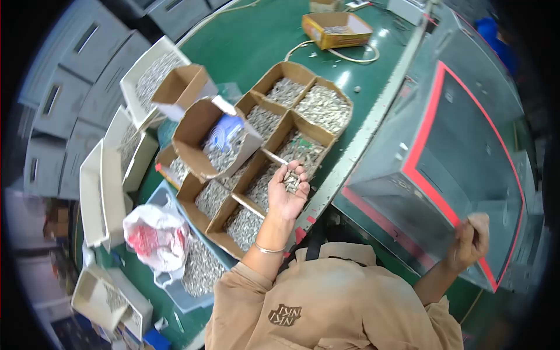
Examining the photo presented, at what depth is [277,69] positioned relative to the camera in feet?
1.463

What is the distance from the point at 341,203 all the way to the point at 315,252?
0.561 ft

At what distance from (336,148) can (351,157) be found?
0.177 feet

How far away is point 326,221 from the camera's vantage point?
1.110 m

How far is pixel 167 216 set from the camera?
0.416 meters

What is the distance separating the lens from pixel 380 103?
0.486 meters

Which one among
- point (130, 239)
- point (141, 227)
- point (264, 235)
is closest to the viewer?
point (264, 235)

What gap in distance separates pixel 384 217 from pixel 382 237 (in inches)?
2.82

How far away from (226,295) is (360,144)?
1.669 feet

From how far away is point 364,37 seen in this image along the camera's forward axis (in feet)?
1.555

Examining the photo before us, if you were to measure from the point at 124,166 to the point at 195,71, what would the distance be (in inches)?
22.46

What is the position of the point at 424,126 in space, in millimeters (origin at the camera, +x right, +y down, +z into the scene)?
(205, -84, 186)

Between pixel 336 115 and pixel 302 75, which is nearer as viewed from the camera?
pixel 336 115

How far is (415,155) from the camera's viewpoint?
7.38 inches

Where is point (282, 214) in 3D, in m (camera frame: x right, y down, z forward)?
(0.003, 0.051, 0.315)

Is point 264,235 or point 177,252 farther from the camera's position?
point 177,252

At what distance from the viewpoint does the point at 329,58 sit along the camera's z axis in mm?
525

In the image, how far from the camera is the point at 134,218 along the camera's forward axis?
366mm

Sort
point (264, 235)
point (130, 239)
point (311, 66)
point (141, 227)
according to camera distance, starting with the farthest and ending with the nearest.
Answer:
point (311, 66), point (141, 227), point (130, 239), point (264, 235)

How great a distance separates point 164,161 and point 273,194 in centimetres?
46.9

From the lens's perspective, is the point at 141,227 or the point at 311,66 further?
the point at 311,66

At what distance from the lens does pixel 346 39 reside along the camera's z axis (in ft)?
1.514

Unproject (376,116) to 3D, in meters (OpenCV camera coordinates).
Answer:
(0.306, -0.220, 0.486)
